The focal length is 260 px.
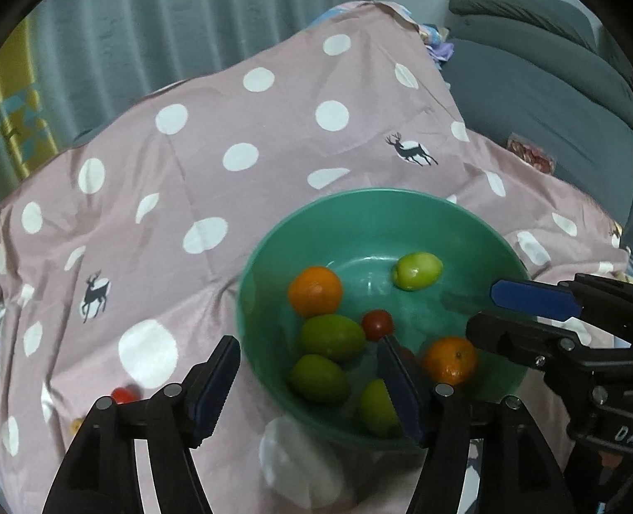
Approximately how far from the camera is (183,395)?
0.066 meters

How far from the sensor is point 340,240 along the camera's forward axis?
240mm

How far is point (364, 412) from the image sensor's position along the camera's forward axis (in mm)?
140

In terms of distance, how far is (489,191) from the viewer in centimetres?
36.0

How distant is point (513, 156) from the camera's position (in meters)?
0.399

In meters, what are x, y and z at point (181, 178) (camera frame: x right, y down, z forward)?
(-0.251, -0.151, 0.414)

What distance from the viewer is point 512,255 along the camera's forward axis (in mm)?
153

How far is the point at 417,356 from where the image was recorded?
0.186m

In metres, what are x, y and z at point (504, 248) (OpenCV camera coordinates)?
(0.147, -0.009, 0.161)

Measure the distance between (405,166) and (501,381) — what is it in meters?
0.386

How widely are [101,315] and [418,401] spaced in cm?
36.1

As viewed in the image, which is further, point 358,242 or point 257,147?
point 257,147

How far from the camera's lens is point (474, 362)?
0.473 ft

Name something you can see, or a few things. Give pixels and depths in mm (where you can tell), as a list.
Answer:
- red tomato (124, 394): 159 mm
- green bowl (474, 221): 185 mm
- grey sofa (561, 93)
- pink cloth (230, 197): 377 mm
- snack packet (530, 153)

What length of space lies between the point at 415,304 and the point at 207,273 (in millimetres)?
225

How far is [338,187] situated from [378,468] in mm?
320

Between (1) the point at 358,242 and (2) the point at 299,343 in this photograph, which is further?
(1) the point at 358,242

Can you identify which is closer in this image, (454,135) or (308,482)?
(308,482)
